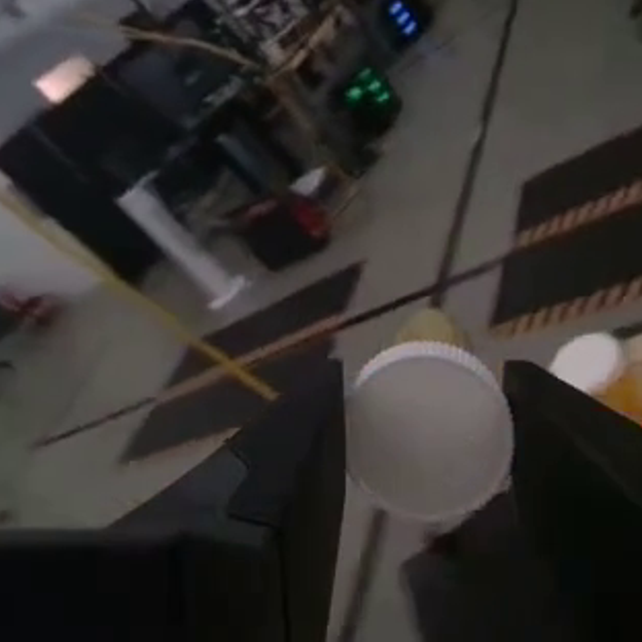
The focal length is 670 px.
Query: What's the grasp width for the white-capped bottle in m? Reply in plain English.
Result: The true width of the white-capped bottle is 0.027 meters.
